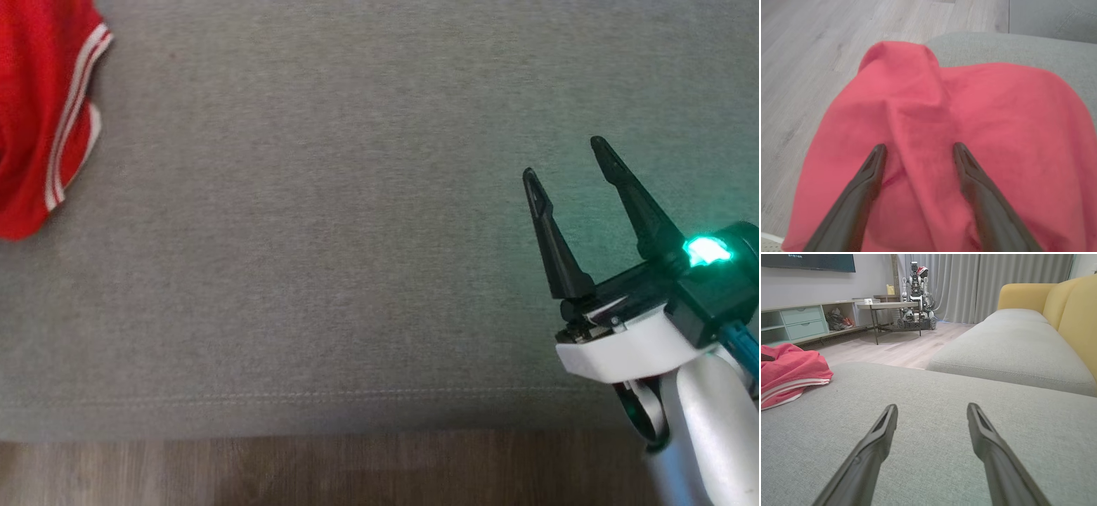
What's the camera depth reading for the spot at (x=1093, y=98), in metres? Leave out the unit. 0.186
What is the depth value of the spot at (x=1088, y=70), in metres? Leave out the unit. 0.207
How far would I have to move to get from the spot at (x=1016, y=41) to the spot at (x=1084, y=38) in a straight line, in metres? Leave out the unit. 0.242
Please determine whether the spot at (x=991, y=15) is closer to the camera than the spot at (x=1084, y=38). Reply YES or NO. NO.
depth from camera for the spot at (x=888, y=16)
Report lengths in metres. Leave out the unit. 0.901
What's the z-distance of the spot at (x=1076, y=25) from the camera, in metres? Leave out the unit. 0.357
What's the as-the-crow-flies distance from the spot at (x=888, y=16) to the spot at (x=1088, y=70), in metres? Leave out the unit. 0.973
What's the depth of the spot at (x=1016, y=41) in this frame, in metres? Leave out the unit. 0.245
